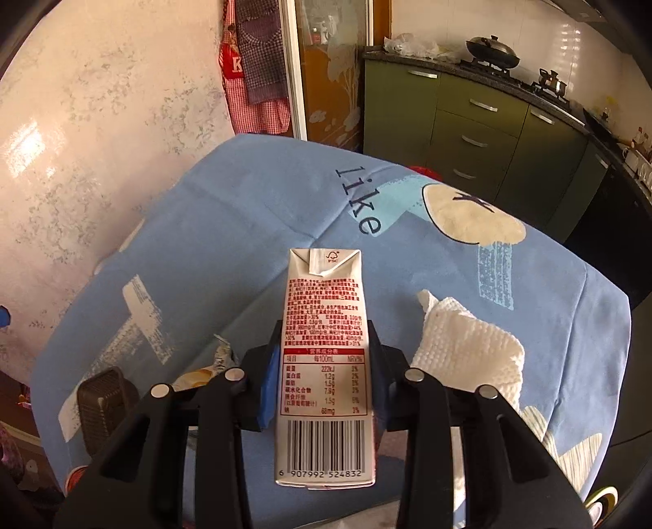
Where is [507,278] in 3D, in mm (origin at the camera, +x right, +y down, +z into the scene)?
(164, 11, 180)

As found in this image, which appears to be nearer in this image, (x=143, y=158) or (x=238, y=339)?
(x=238, y=339)

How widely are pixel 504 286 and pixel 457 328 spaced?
83mm

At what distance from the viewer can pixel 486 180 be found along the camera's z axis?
3.653 ft

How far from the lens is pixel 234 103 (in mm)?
801

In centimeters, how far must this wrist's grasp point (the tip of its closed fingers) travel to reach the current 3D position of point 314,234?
11.9

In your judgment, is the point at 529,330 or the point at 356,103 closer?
the point at 529,330

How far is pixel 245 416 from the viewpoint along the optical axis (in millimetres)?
62

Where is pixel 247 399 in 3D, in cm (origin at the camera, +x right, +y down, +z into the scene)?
(-2.4, 4.2, 6.8)

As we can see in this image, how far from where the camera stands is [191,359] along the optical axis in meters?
0.163

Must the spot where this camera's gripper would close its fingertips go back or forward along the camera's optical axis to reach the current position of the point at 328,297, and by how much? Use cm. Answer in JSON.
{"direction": "back", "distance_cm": 1.9}

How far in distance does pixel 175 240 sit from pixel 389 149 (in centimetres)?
136.7

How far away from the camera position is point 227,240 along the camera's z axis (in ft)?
0.761

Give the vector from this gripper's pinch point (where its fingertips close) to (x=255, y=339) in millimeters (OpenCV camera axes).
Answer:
(-51, 17, 44)

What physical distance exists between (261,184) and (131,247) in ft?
0.598

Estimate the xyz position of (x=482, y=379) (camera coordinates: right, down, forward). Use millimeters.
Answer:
(86, 61, 105)

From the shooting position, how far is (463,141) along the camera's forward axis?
1037 millimetres

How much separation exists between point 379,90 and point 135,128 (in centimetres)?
114.6

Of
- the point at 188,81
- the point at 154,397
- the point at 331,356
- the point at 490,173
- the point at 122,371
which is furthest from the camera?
the point at 490,173

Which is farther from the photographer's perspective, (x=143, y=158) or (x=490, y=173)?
(x=490, y=173)

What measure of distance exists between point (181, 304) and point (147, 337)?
0.046 meters

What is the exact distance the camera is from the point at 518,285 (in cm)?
17.4

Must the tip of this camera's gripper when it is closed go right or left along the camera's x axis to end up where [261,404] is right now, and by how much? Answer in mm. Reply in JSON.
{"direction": "left", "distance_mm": 20}

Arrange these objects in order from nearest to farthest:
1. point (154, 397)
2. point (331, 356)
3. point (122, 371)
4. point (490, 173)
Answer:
1. point (154, 397)
2. point (331, 356)
3. point (122, 371)
4. point (490, 173)

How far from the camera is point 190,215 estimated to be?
0.261 metres

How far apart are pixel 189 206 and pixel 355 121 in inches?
49.18

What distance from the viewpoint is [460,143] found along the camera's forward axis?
1.054 metres
